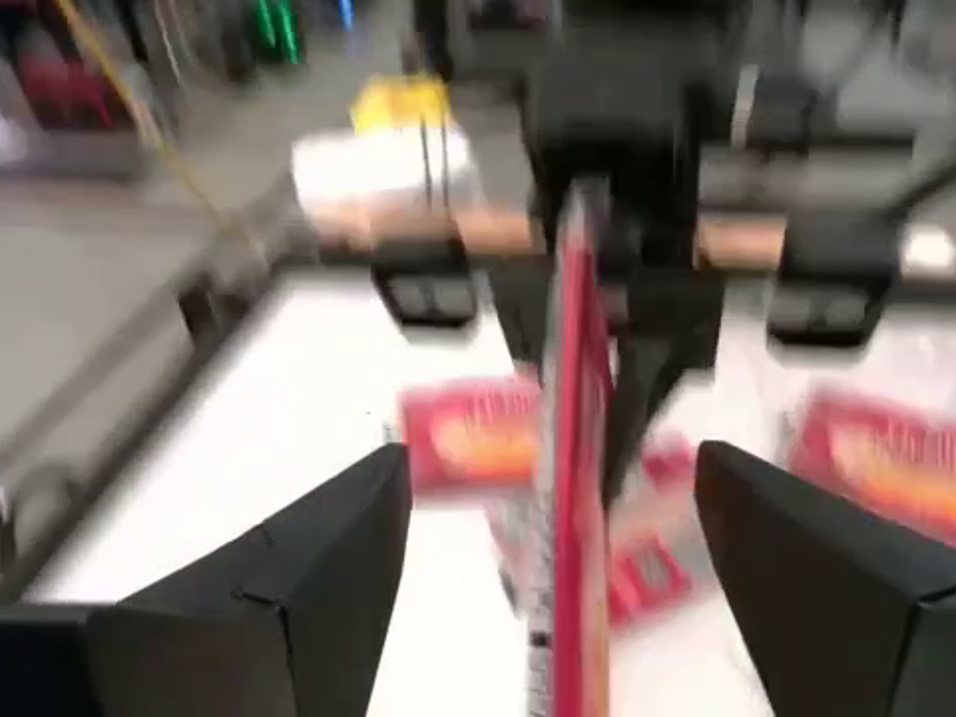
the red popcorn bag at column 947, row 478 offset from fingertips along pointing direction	0.274 m
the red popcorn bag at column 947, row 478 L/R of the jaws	right
